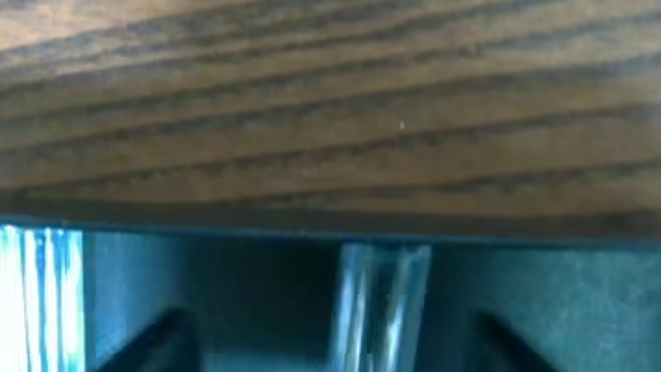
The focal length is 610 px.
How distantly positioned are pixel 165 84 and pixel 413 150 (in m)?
0.054

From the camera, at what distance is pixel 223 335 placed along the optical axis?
13.4cm

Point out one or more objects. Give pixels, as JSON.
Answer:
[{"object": "clear test tube", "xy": [376, 339]}]

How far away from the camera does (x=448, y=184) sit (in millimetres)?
122

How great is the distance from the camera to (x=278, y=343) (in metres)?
0.132

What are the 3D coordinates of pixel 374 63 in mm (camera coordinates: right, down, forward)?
(9, -25, 121)

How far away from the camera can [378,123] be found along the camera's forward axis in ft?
0.400

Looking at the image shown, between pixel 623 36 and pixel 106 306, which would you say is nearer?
pixel 623 36

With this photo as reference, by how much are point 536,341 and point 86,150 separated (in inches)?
4.08

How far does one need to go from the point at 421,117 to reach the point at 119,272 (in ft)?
0.241

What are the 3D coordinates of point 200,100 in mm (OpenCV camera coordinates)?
(-27, -18, 127)

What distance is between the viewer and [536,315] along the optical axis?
0.400ft

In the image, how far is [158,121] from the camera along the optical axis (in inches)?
5.09

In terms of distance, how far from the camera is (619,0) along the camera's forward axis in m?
0.113

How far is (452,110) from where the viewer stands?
11.9cm
